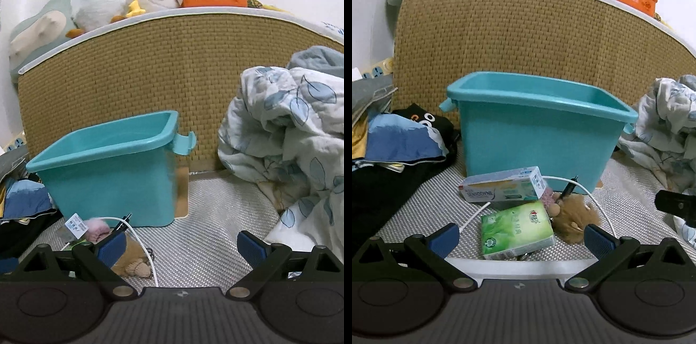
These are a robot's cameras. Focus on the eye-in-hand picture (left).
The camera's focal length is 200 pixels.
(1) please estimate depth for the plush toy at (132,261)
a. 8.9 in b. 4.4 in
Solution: a.
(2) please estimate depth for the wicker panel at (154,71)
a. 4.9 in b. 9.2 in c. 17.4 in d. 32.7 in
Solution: c.
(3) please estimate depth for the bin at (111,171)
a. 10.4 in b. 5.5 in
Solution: a.
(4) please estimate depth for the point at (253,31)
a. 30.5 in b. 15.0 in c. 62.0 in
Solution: b.
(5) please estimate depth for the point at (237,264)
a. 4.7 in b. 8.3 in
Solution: b.
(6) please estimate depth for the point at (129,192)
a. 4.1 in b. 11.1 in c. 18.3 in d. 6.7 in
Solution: b.
